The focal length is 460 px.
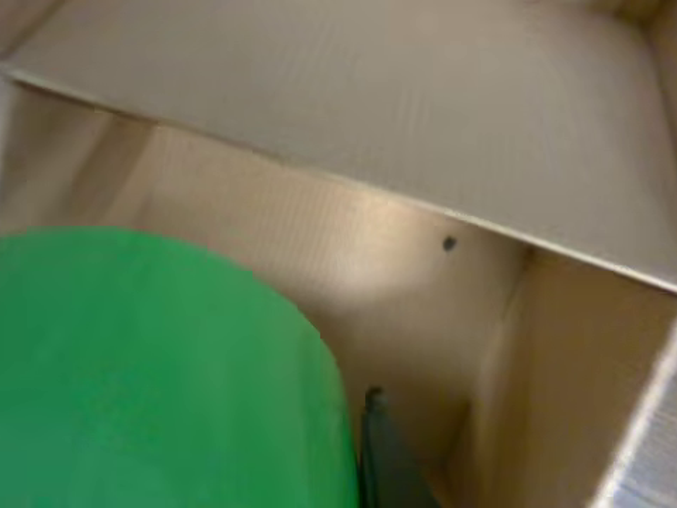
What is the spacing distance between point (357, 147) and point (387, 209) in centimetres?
9.6

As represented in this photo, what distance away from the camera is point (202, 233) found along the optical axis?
0.219 meters

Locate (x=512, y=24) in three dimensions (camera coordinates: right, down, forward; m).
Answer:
(0.067, -0.088, 0.173)

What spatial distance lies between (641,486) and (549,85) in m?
0.229

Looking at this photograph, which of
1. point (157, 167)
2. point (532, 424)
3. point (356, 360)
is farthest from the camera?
point (356, 360)

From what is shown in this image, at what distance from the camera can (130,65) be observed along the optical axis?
118mm

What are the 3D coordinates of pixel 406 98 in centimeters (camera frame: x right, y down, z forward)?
(2.1, -4.7, 13.8)

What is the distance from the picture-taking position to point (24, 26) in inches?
7.95

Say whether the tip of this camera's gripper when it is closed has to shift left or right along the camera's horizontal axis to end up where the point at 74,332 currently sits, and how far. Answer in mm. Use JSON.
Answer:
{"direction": "left", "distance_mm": 33}

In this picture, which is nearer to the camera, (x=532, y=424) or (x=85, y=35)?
(x=85, y=35)

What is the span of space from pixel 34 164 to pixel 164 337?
10.6 cm

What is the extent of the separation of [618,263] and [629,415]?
0.154ft

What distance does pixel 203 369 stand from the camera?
0.198 feet

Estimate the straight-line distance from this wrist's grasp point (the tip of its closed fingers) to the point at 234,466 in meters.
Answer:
0.043

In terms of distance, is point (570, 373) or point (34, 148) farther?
point (570, 373)

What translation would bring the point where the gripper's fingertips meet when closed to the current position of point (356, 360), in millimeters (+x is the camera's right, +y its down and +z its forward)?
(9, 20, 138)

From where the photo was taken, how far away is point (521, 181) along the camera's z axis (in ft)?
0.423

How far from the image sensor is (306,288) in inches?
8.84

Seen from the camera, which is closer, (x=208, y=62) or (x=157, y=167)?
(x=208, y=62)

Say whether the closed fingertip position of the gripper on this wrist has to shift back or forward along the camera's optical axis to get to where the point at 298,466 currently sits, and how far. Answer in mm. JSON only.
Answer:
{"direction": "back", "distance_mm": 30}

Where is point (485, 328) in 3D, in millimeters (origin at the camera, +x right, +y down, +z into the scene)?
(74, 37, 230)

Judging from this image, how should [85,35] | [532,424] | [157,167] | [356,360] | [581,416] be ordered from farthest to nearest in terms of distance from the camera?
[356,360], [157,167], [532,424], [581,416], [85,35]

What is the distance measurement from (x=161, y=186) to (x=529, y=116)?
16.0 centimetres

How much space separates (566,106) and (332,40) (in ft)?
0.266

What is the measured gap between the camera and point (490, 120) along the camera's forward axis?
140mm

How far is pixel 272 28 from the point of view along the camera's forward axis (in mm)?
141

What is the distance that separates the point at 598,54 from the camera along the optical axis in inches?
6.88
